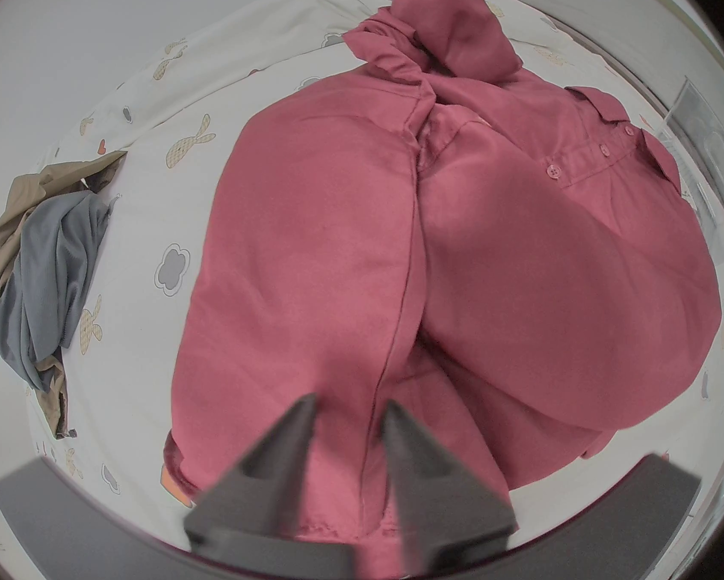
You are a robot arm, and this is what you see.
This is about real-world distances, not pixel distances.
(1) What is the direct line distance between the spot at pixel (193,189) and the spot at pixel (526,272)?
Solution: It's about 265 millimeters.
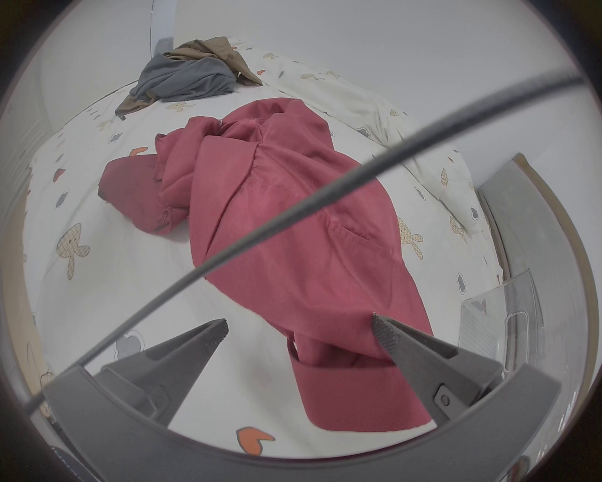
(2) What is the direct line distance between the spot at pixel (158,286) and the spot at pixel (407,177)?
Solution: It's about 533 millimeters.
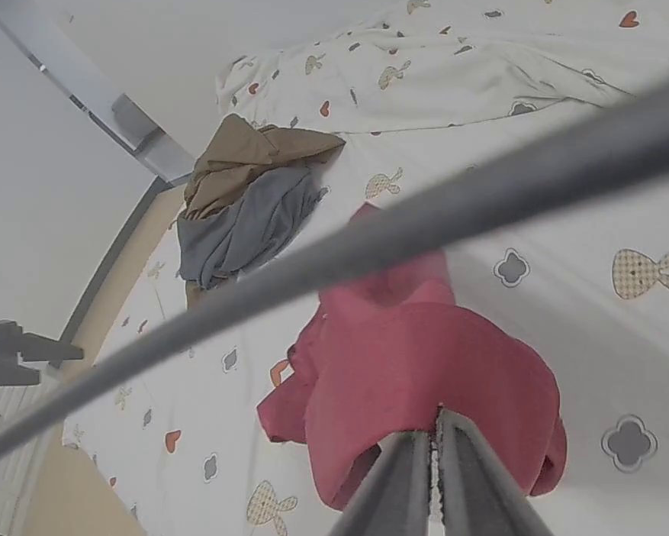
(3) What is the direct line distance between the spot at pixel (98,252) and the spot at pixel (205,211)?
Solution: It's about 2772 millimeters.
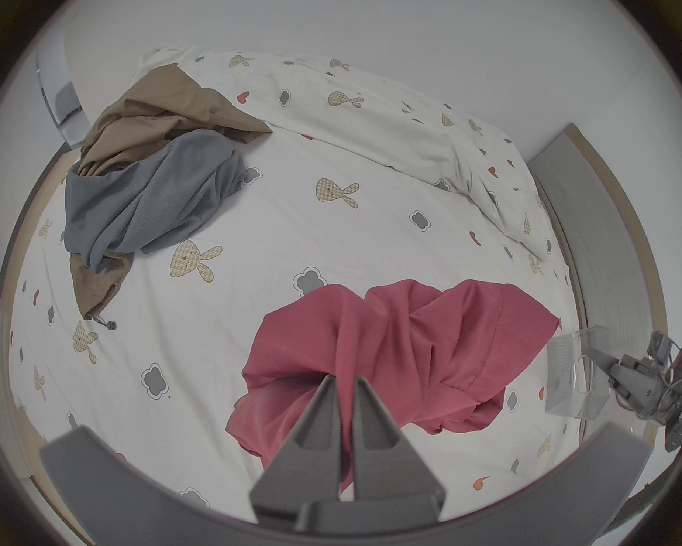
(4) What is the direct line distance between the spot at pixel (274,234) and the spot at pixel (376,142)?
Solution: It's about 313 millimeters.
